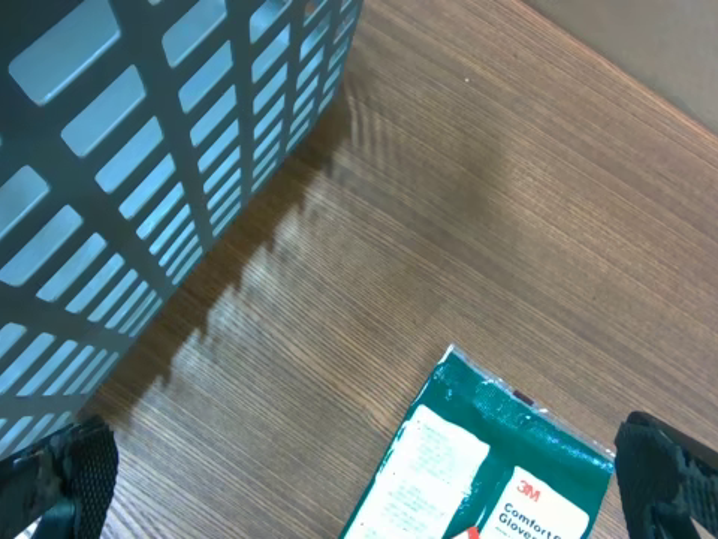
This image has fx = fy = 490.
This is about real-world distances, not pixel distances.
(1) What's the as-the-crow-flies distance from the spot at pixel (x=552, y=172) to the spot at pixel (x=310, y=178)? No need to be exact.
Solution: 20 cm
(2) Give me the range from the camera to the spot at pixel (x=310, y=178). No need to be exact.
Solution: 36 cm
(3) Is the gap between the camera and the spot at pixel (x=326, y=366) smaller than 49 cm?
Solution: Yep
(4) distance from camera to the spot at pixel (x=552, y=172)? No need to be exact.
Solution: 39 cm
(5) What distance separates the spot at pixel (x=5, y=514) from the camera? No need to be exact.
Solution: 7 cm
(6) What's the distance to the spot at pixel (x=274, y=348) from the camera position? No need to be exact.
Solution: 32 cm
